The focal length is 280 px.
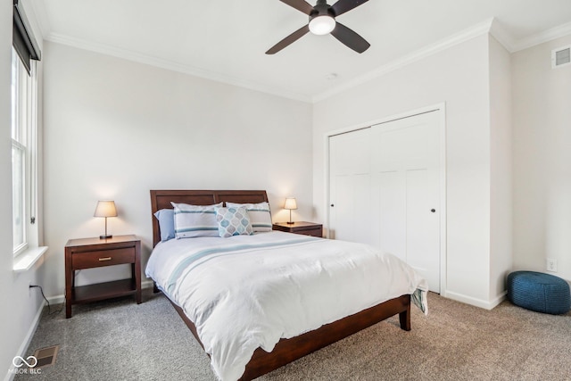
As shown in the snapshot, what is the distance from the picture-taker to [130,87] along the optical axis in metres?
3.35

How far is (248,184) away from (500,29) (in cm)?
343

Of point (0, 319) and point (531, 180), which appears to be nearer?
point (0, 319)

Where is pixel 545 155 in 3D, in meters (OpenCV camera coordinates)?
(2.74, -0.37, 2.97)

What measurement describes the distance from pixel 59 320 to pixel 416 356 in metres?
2.97

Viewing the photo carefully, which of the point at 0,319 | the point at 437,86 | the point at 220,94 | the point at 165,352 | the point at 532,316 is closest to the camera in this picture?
the point at 0,319

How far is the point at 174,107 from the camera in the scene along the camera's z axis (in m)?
3.63

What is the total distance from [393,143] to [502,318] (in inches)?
86.0

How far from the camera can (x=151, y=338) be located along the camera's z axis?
7.30 feet

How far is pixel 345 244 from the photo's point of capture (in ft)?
8.41

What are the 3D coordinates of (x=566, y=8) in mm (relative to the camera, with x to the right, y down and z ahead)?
(2542, -1644, 2545)

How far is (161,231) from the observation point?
3186 millimetres

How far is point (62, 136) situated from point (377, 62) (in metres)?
3.76

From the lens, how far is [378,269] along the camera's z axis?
2133mm

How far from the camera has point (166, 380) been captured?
1722 millimetres

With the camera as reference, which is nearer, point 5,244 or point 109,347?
point 5,244

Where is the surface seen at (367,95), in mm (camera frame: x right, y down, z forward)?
(1165, -1349, 4020)

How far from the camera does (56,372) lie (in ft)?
5.89

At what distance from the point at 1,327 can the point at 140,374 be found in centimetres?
80

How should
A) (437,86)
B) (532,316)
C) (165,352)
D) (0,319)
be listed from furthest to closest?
(437,86) → (532,316) → (165,352) → (0,319)

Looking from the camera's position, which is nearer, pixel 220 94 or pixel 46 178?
pixel 46 178

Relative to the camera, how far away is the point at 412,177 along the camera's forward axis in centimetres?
350

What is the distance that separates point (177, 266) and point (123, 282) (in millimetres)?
1395
